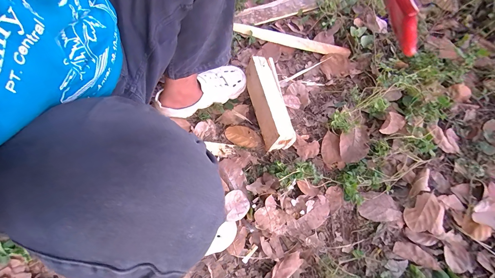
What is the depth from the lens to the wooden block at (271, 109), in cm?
69.5
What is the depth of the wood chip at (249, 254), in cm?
56.9
